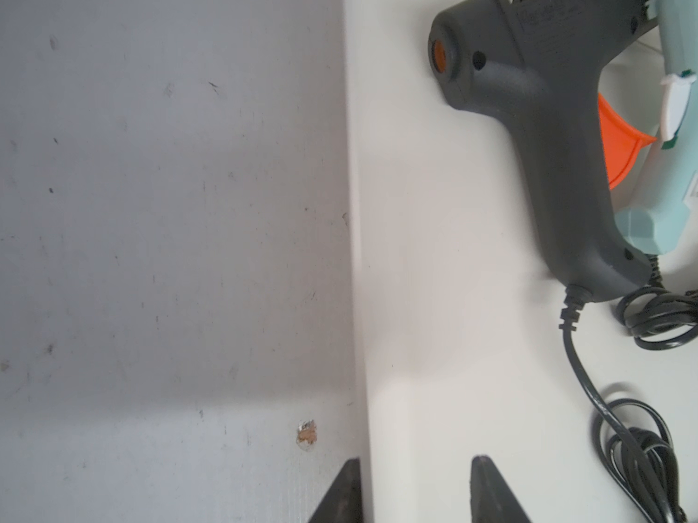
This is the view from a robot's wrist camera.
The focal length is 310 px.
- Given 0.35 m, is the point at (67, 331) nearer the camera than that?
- yes
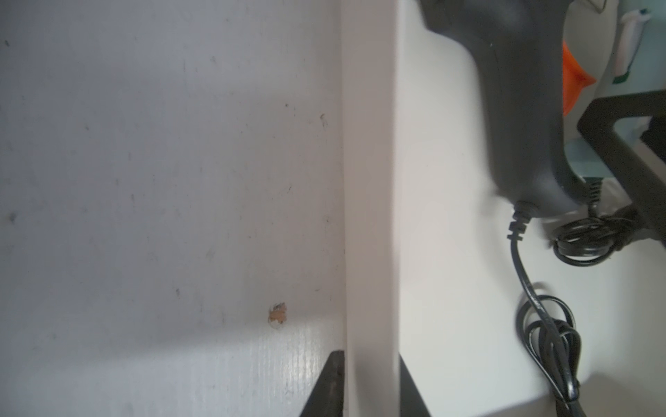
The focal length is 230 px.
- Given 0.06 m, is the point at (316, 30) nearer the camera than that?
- no
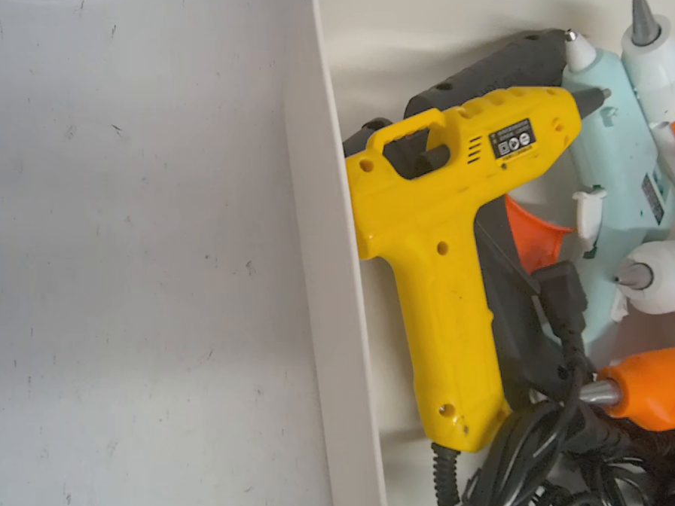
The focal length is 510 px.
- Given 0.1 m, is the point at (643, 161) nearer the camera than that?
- no
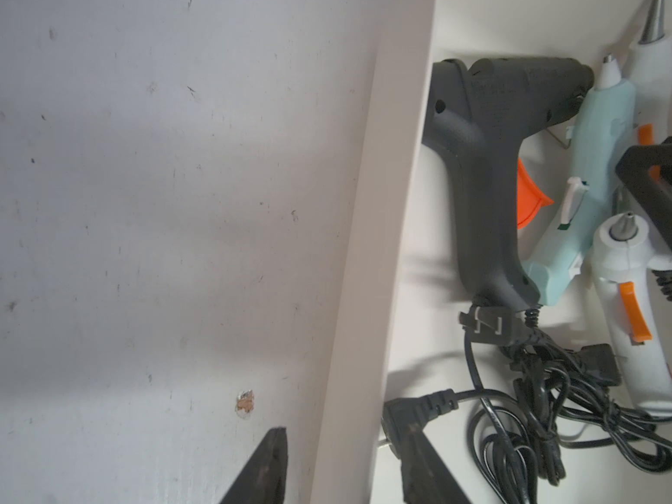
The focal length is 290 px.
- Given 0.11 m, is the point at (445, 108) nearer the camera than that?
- no
